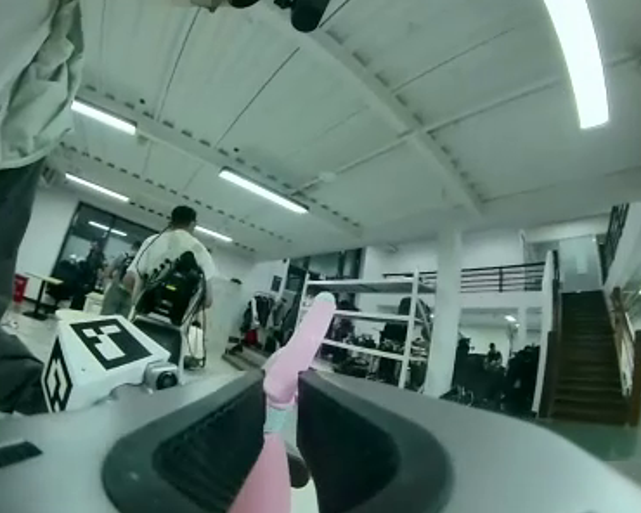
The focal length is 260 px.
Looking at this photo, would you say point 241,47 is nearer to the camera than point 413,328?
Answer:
yes
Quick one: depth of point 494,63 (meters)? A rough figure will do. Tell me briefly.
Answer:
Point 494,63 appears at a camera distance of 1.4 m.
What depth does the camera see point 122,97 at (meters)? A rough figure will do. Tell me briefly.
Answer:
The distance between the lens and point 122,97 is 2.0 m.
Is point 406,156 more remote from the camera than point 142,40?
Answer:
yes
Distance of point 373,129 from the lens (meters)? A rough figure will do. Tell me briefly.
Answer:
Point 373,129 has a depth from the camera of 2.2 m.
